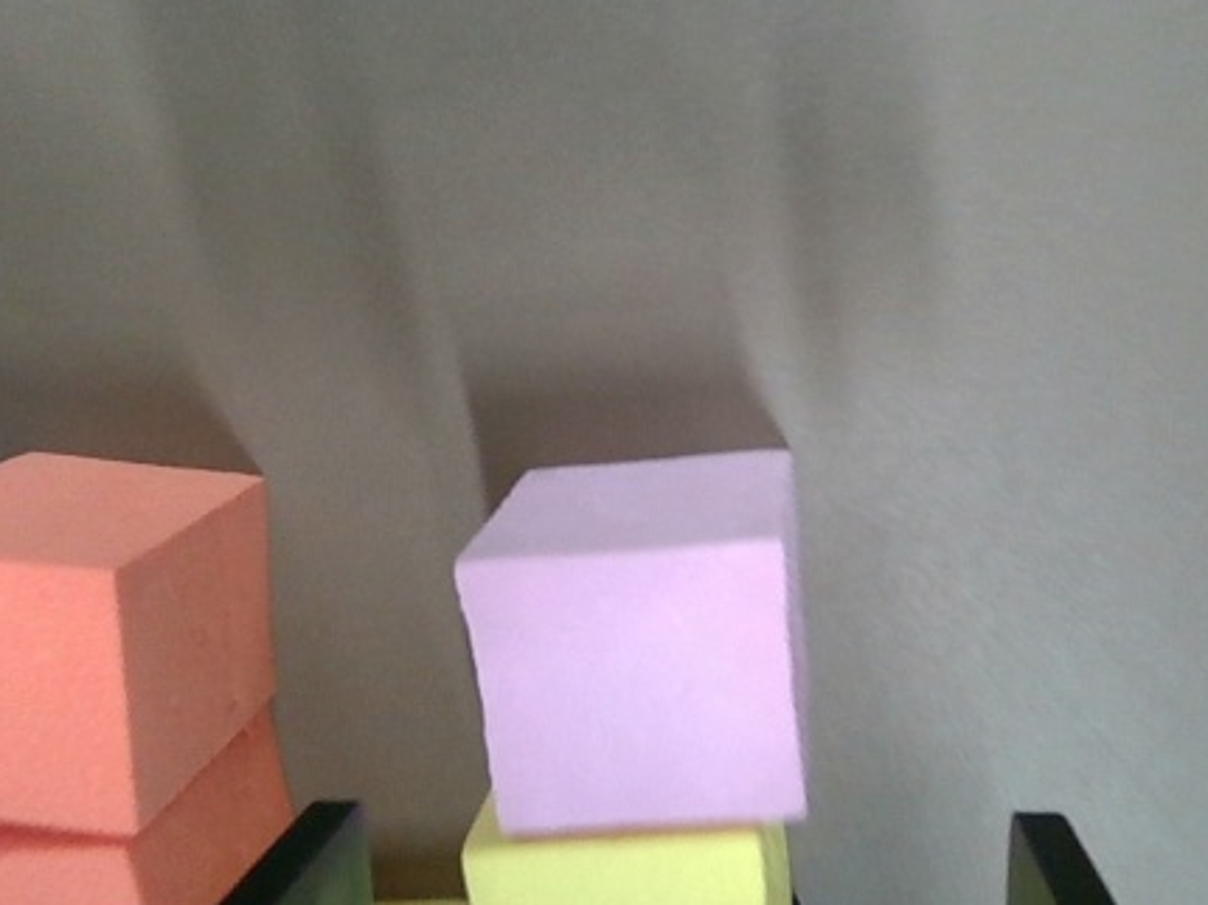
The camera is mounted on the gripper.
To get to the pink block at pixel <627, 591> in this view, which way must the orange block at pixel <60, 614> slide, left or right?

right

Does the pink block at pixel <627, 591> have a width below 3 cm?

no

